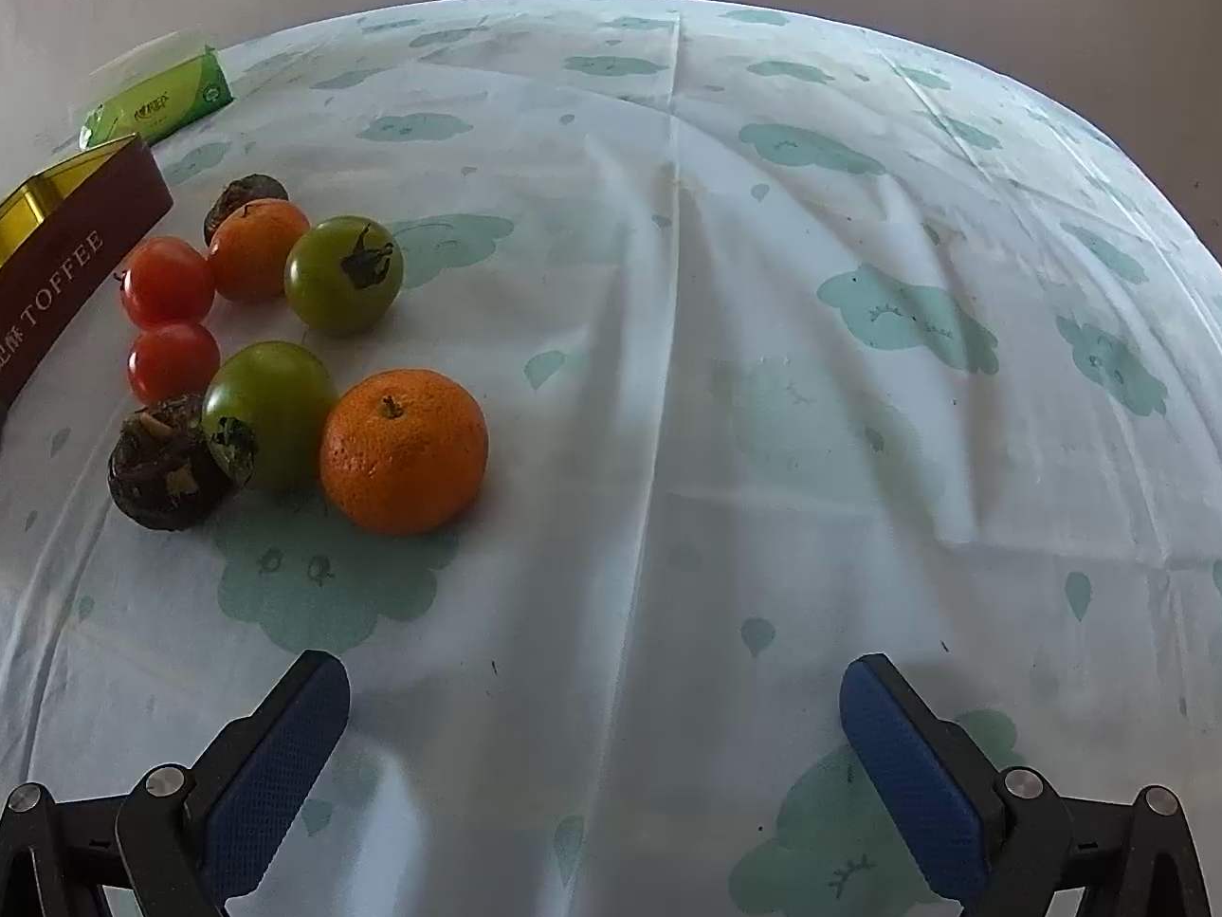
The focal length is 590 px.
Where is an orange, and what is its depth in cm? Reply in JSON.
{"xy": [408, 440], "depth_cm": 11.4}
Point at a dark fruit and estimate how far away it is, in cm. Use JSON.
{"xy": [165, 479], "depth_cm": 12.1}
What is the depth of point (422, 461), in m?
0.114
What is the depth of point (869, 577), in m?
0.122
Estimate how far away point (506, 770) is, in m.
0.104
